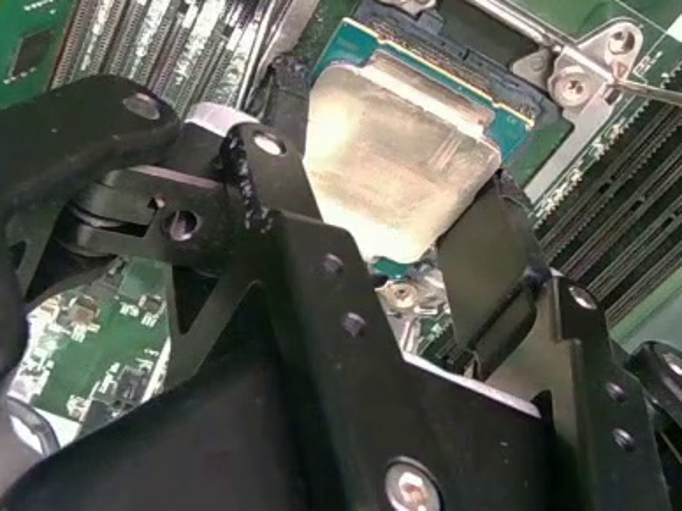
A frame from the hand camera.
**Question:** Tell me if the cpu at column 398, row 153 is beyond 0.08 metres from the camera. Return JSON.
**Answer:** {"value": true}

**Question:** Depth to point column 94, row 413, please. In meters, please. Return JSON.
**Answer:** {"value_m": 0.230}

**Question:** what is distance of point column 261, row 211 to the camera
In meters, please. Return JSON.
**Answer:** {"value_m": 0.095}

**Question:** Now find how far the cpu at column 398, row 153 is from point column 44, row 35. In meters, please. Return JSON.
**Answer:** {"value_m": 0.075}

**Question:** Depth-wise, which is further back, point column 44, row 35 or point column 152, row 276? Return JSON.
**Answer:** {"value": "point column 152, row 276"}

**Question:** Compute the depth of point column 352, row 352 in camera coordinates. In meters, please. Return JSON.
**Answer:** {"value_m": 0.076}

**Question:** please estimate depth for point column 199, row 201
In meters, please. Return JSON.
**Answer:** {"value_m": 0.104}

